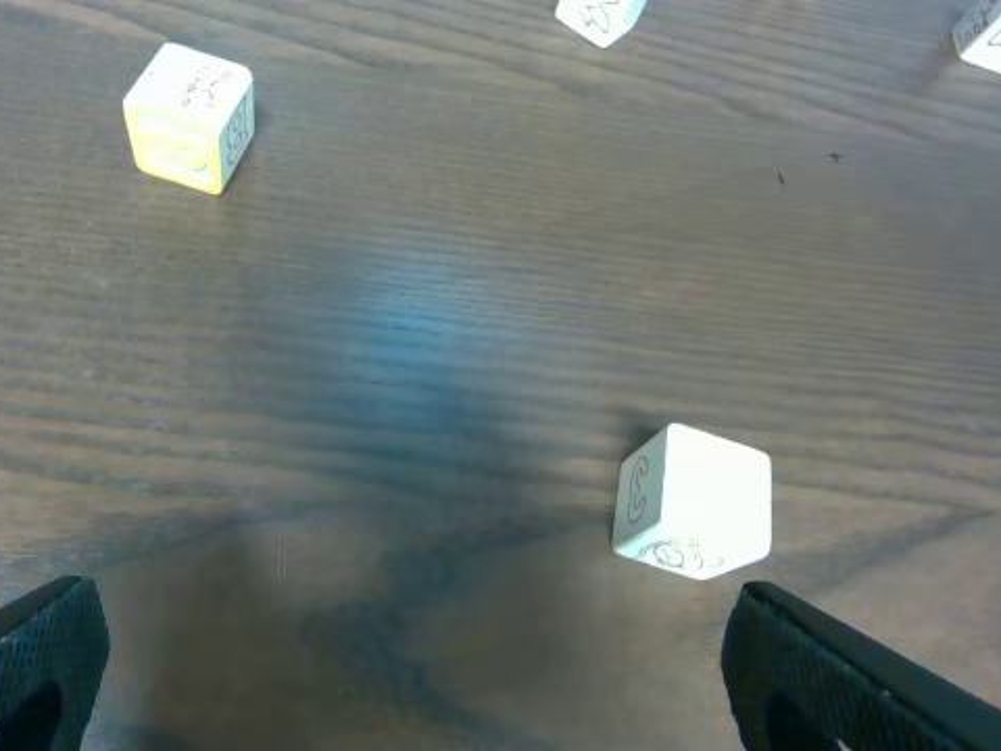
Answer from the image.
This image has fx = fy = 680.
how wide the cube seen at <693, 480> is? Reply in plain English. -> The breadth of the cube seen at <693, 480> is about 4.1 cm.
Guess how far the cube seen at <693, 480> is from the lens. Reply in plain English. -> In this image, the depth of the cube seen at <693, 480> is roughly 17.4 cm.
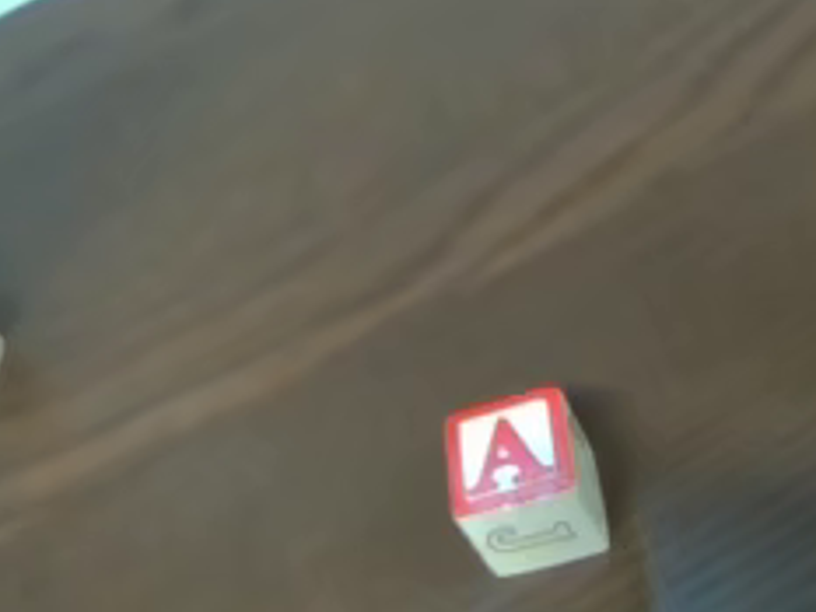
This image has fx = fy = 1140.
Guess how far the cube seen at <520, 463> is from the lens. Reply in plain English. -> In this image, the depth of the cube seen at <520, 463> is roughly 26.1 cm.
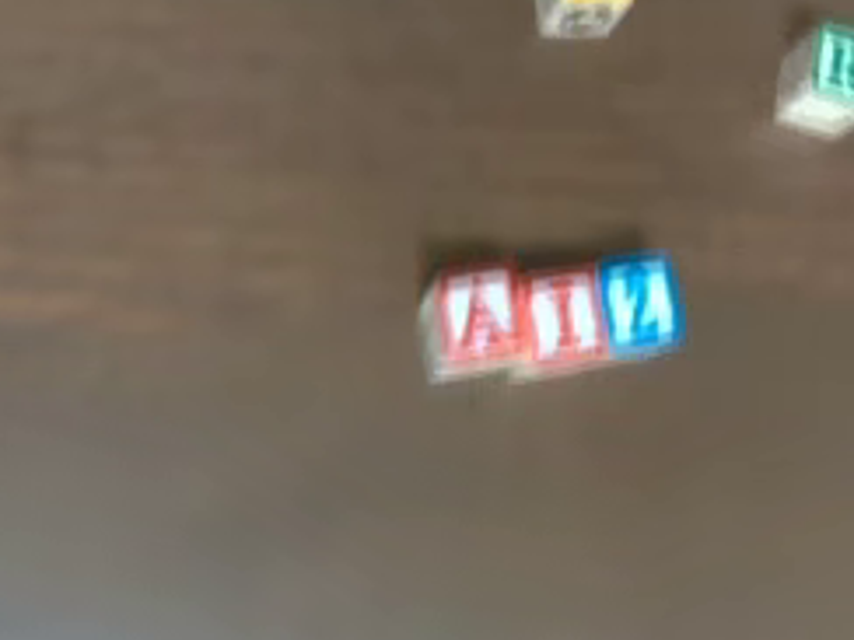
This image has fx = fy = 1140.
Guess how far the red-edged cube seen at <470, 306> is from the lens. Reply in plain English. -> In this image, the depth of the red-edged cube seen at <470, 306> is roughly 40.7 cm.
